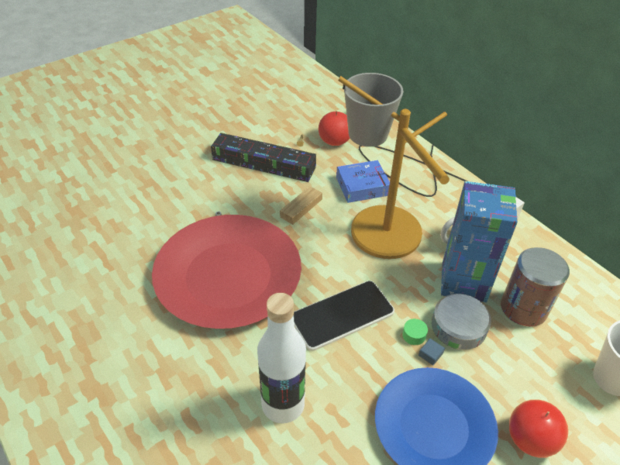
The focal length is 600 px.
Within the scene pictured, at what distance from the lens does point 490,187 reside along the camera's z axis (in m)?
0.877

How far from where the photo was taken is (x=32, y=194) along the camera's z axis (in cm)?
111.8

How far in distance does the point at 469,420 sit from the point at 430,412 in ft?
0.172

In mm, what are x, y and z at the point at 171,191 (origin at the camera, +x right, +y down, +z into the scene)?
(-261, -77, 1131)

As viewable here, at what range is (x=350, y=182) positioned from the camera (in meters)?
1.114

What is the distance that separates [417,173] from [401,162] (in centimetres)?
24.9

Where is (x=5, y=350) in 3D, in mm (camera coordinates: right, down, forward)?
(-451, 175, 887)

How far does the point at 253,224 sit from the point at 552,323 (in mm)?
515

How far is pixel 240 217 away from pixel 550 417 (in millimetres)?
581

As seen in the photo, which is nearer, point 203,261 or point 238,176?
point 203,261

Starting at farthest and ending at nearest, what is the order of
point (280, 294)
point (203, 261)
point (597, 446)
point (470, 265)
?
point (203, 261)
point (470, 265)
point (597, 446)
point (280, 294)

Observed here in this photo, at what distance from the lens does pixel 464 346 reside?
2.927 feet

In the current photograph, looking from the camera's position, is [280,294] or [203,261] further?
[203,261]

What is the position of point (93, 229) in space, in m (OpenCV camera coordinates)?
(-0.383, -0.006, 1.061)

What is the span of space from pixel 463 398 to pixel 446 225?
28.6 cm

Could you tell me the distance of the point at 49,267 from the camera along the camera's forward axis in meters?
0.998

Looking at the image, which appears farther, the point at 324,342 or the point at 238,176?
the point at 238,176

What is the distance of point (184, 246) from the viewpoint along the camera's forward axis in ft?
3.343

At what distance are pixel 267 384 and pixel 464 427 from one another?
280 millimetres

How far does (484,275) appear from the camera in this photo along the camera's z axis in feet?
3.016

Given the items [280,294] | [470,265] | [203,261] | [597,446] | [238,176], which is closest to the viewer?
[280,294]

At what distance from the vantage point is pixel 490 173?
5.086 feet

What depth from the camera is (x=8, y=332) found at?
2.982 ft
